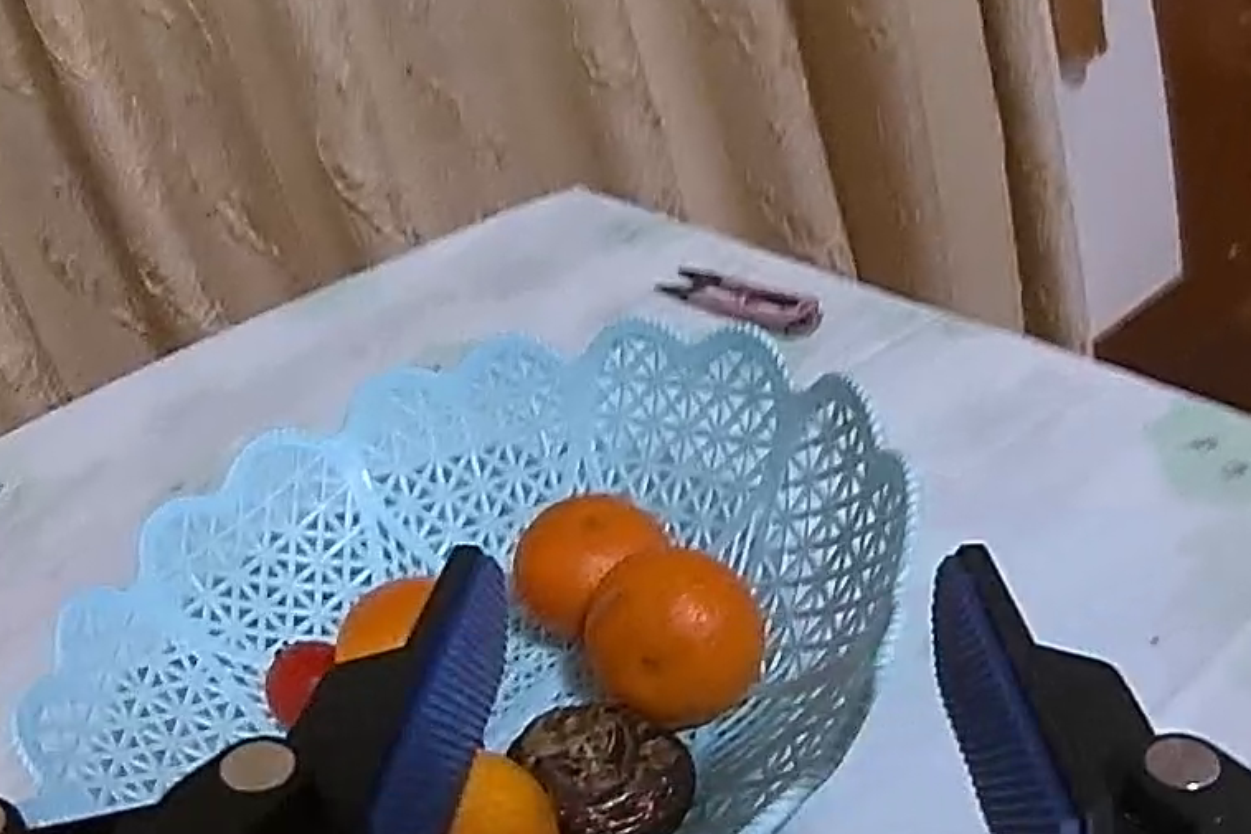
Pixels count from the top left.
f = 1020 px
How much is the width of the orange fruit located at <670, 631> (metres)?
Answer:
0.038
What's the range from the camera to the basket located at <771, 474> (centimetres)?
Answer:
24.8
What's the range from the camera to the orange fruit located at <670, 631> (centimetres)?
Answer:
20.2
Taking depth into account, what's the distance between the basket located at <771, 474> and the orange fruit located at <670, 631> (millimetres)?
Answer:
57
